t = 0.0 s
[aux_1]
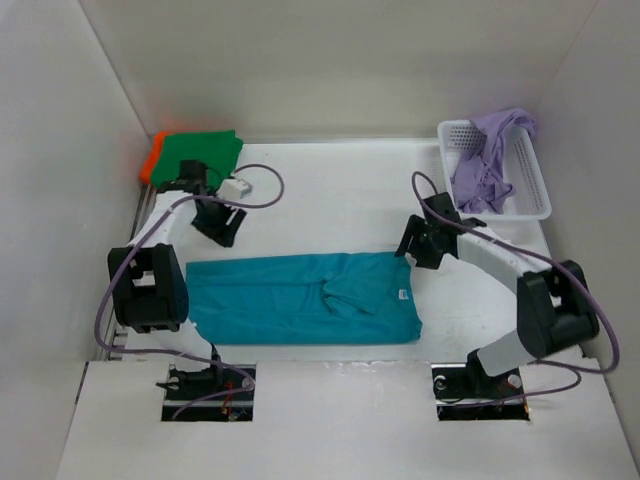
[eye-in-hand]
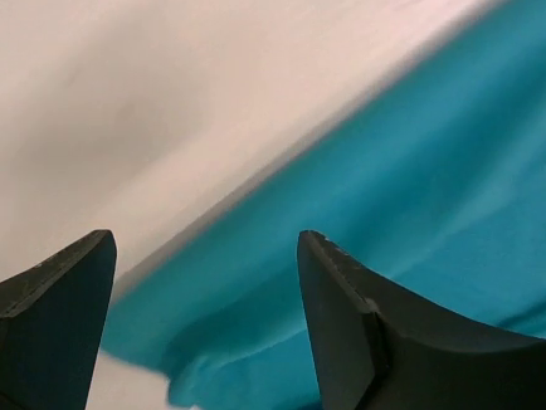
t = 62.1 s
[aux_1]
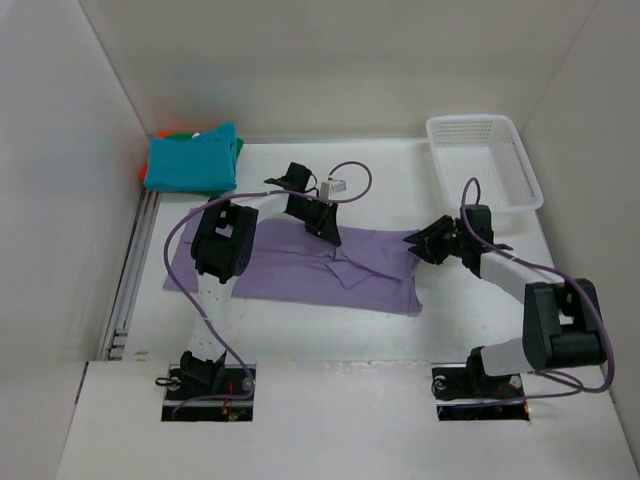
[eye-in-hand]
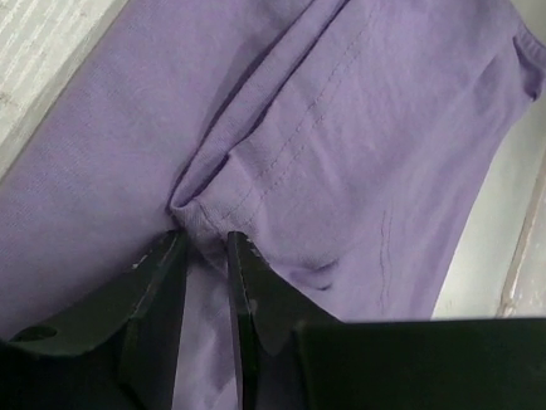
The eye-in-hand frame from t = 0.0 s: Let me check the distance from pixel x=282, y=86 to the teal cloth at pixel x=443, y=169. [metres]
around 0.082 metres
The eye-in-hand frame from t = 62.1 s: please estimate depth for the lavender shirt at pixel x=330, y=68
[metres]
around 0.183 metres
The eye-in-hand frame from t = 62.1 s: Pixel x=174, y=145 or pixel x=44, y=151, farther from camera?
pixel x=174, y=145
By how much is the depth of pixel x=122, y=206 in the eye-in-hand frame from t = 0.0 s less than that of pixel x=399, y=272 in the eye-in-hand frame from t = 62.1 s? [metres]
0.035 metres
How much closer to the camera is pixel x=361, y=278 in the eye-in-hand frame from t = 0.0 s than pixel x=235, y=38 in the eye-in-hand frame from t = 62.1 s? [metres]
0.048 metres
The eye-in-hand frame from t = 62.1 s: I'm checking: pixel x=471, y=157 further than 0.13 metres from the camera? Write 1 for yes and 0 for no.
1
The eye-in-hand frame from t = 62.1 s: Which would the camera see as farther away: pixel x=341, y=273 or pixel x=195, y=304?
pixel x=341, y=273
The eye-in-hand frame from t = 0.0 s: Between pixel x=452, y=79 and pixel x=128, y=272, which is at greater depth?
pixel x=128, y=272
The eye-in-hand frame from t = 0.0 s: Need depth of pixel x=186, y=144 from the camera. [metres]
around 0.209 metres
